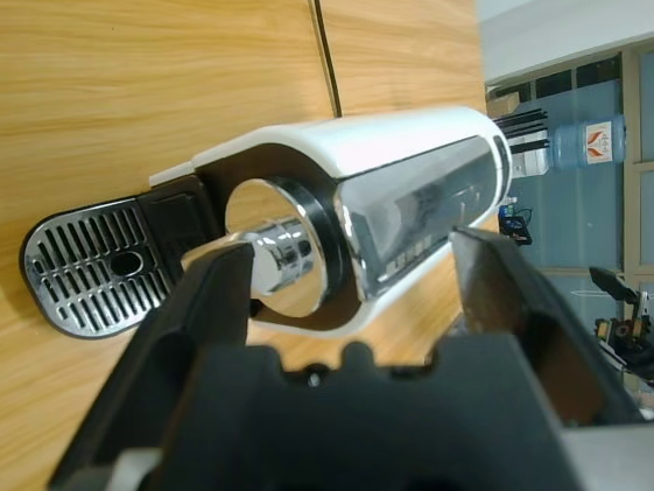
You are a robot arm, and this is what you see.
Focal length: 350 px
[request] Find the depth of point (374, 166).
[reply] Approximately 6.1 inches.
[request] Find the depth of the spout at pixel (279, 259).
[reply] Approximately 5.6 inches.
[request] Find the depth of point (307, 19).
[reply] Approximately 16.4 inches.
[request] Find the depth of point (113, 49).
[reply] Approximately 10.5 inches.
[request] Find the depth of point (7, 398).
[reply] Approximately 8.4 inches.
